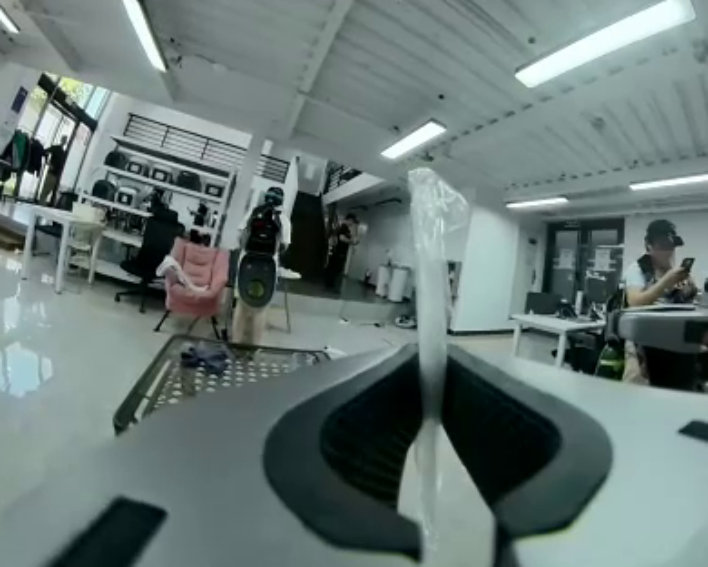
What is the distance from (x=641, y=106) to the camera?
48.45 inches

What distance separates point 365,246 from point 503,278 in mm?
4189

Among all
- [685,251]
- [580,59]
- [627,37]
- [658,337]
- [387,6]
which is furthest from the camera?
[685,251]

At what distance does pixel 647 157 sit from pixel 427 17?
10.495 feet

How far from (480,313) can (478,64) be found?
14.032ft

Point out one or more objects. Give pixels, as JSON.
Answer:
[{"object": "thin straw", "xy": [429, 278]}]

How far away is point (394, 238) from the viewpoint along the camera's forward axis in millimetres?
6767

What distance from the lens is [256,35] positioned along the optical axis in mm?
1989

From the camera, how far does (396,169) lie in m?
4.713

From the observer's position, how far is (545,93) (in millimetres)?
1674

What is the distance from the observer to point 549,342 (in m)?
4.374

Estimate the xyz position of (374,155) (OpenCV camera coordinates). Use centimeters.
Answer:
(29.0, -221.1, 444.4)

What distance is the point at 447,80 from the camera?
200.3 cm

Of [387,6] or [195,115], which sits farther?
[195,115]

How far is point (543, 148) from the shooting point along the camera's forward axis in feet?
8.478

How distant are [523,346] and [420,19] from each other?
16.019 ft

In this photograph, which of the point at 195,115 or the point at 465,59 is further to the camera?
the point at 195,115

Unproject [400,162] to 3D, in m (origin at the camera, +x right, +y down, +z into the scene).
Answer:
(0.754, -2.118, 4.471)
